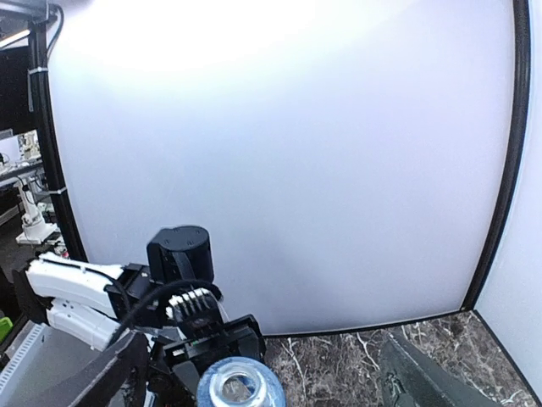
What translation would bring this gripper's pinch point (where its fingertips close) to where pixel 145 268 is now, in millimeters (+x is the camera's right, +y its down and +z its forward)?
(-161, 35, 274)

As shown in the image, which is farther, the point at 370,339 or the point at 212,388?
the point at 370,339

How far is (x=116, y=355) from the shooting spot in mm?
68

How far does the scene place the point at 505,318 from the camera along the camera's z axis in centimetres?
51.1

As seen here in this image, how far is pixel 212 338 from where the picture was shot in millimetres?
248

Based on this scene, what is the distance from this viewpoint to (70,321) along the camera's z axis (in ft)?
1.23

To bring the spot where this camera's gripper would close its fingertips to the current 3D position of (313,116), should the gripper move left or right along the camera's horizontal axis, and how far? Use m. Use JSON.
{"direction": "right", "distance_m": 0.087}

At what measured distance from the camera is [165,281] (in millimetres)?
314

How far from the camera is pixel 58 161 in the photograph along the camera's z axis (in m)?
0.49

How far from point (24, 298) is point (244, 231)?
428mm

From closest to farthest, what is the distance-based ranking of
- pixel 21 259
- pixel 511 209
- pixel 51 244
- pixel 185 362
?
pixel 185 362, pixel 21 259, pixel 511 209, pixel 51 244

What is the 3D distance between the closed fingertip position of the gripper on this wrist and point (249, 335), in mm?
175

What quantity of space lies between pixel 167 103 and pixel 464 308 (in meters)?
0.90

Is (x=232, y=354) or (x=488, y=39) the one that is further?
(x=488, y=39)

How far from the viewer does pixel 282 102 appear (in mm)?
469

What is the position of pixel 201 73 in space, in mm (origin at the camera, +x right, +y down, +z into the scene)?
(-103, -220, 447)

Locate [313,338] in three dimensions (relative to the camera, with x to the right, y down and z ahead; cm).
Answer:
(11.5, 30.5, 60.5)

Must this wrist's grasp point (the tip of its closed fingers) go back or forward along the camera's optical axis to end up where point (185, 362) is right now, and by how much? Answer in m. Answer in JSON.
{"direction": "forward", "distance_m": 0.139}

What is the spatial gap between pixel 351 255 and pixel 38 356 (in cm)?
78.6

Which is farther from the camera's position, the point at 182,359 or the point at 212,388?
the point at 182,359

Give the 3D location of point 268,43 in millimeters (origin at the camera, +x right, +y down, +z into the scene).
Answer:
(8, -266, 431)

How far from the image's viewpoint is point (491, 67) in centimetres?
43.3

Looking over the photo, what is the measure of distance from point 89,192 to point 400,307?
0.77m

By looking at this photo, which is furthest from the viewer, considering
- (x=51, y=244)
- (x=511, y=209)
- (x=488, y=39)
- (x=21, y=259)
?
(x=51, y=244)

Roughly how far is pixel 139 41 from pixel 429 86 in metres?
0.53

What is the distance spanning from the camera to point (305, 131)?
0.49 metres

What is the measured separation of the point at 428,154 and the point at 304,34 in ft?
1.08
